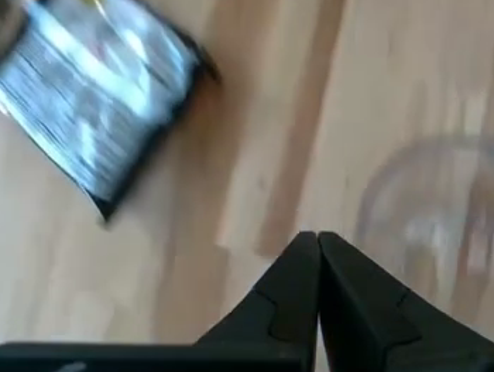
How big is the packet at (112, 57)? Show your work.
Physical span ≈ 10.5 cm
Endpoints: (39, 146), (152, 10)
Span in the image = √((152 - 39)² + (146 - 10)²) = 177 px
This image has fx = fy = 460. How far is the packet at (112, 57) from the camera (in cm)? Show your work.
Depth = focal length · physical span / span in the image = 460 · 10.5 / 177 = 27.3 cm
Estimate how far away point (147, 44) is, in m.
0.266
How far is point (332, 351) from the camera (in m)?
0.088
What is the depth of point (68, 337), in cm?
28.1
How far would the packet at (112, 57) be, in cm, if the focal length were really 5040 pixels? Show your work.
Depth = focal length · physical span / span in the image = 5040 · 10.5 / 177 = 299.0 cm
